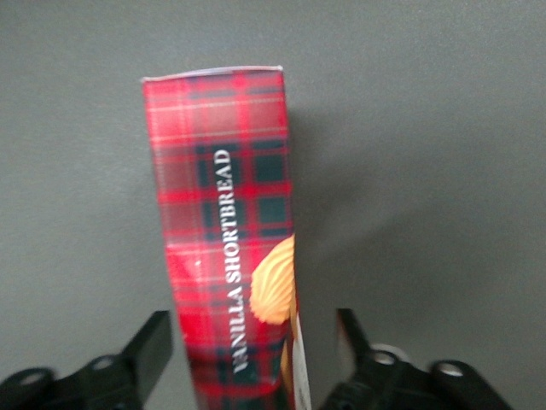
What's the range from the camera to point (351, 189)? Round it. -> ~20 cm
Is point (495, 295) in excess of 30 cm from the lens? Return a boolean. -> false
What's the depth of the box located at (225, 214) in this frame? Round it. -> ~10 cm
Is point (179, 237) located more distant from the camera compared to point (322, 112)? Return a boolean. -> false
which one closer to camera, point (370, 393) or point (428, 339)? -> point (370, 393)
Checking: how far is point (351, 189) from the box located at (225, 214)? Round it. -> ~12 cm
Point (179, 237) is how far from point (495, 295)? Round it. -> ~21 cm
